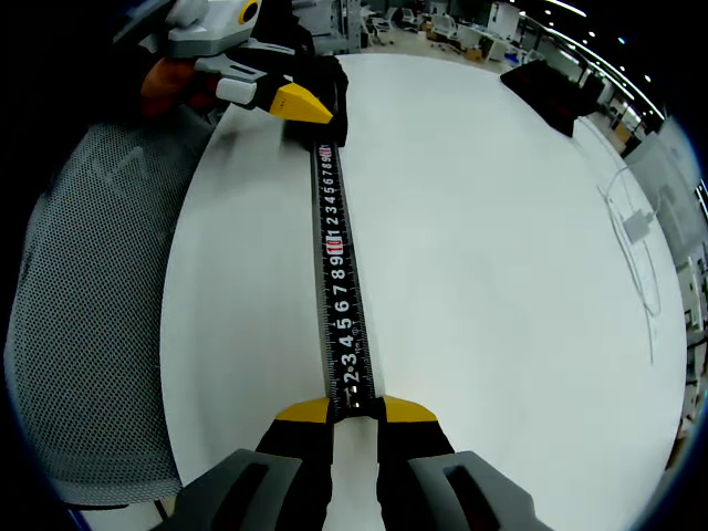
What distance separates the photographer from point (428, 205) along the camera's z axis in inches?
6.42

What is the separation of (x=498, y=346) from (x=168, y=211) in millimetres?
314

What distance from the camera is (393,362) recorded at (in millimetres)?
130

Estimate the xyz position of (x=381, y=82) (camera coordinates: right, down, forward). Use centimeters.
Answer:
(3.4, -27.3, 23.4)

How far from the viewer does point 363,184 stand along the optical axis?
171 millimetres

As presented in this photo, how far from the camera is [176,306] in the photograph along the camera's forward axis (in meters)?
0.143

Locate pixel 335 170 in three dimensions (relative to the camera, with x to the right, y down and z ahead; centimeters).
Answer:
(-1.6, -8.5, 16.6)

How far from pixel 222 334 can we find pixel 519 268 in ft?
0.711

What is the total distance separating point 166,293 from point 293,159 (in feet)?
0.525

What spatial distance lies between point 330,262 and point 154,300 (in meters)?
0.167

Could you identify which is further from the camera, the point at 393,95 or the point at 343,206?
the point at 393,95

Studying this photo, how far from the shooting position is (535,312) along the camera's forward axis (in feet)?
0.440

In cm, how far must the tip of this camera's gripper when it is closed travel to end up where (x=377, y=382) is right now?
0.9

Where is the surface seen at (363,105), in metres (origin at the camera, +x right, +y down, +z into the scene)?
(0.008, -0.200, 0.212)

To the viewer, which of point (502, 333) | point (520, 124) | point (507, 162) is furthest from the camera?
point (520, 124)

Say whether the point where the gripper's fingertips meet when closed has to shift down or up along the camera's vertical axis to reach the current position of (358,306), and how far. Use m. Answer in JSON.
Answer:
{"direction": "up", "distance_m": 0.048}

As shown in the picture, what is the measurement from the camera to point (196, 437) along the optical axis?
4.38 inches

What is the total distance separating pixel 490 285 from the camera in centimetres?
14.2

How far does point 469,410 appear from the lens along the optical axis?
0.384 ft

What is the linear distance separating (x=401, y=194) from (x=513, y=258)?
0.100 meters

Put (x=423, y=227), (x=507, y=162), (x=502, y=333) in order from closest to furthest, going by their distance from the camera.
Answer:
(x=502, y=333) < (x=423, y=227) < (x=507, y=162)

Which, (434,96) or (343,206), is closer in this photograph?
(343,206)

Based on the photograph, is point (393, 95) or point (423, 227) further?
point (393, 95)

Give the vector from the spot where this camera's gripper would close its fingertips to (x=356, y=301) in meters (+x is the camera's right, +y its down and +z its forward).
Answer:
(-0.004, -0.051, 0.001)

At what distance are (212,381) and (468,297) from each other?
0.588ft

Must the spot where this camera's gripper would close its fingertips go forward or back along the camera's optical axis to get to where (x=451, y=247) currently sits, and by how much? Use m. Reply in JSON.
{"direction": "forward", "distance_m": 0.026}

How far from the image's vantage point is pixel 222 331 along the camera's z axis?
137 millimetres
